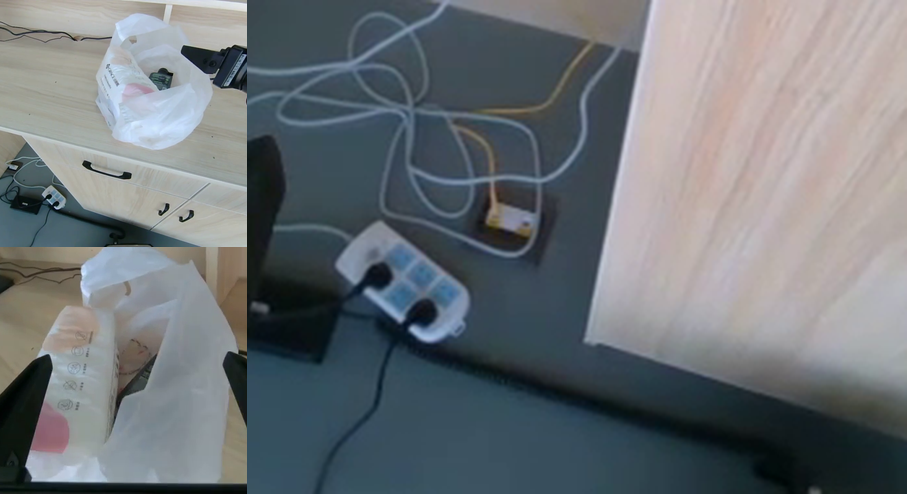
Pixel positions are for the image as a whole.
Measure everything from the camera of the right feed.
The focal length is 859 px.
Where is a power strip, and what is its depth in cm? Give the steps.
Pixel: (411, 277)
Edges: (352, 242), (460, 332)
Apparent size = √((460 − 352)² + (332 − 242)²) = 141 px
Actual size ≈ 17.0 cm
Distance from the camera = focal length × actual size / apparent size = 859 × 17.0 / 141 = 103.6 cm
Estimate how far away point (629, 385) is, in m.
1.005
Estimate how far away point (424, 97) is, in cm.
115.3
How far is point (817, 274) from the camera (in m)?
0.706
